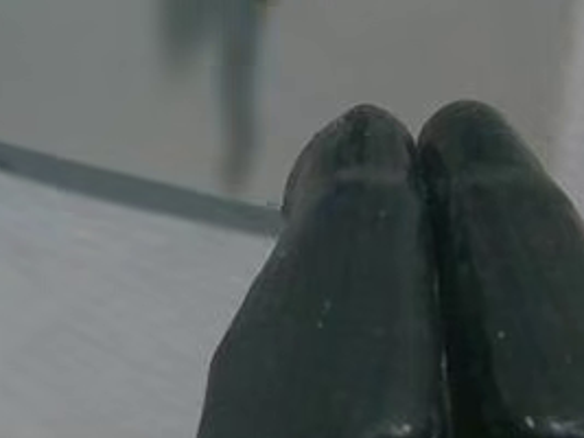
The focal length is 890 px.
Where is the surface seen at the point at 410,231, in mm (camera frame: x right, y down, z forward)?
(10, 1, 73)

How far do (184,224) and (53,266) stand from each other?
0.053 m

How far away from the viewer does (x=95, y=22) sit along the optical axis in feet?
0.725

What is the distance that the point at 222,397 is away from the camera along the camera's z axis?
64 mm

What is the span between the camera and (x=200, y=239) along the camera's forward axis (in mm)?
240

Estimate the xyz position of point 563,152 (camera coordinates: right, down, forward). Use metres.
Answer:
(0.059, -0.014, 0.190)

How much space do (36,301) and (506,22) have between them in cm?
17.0

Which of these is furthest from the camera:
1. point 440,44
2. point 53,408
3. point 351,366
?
point 53,408

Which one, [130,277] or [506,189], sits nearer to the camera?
[506,189]

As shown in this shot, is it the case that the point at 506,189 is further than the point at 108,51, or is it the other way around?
the point at 108,51

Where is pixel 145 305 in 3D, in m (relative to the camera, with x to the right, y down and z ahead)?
(-0.042, 0.024, 0.260)

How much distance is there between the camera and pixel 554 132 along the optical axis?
0.189m

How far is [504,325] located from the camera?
0.211 ft

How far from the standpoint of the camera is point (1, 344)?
0.295 meters

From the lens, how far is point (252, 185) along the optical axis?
223 mm

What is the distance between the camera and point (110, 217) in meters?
0.251

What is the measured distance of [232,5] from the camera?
20.1 centimetres

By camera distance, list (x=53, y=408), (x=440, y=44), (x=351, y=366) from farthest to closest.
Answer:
1. (x=53, y=408)
2. (x=440, y=44)
3. (x=351, y=366)

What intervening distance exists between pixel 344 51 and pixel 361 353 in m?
0.142

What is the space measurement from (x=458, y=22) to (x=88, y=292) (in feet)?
0.462

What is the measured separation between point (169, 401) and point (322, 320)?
0.218 metres

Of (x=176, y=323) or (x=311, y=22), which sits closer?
(x=311, y=22)
